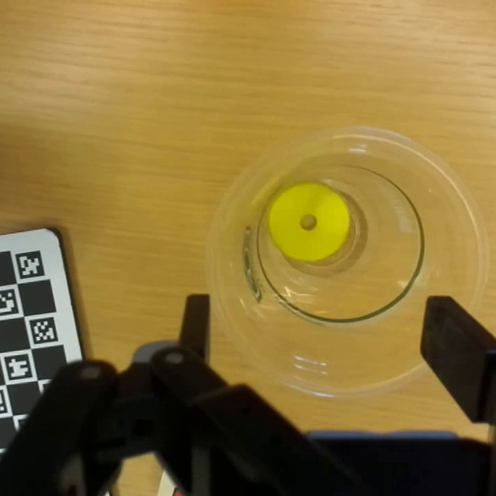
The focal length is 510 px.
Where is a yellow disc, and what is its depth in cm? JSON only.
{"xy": [308, 211], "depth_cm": 19.3}
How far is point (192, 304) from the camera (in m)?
0.152
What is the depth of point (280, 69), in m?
0.266
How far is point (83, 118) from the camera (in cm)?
28.2
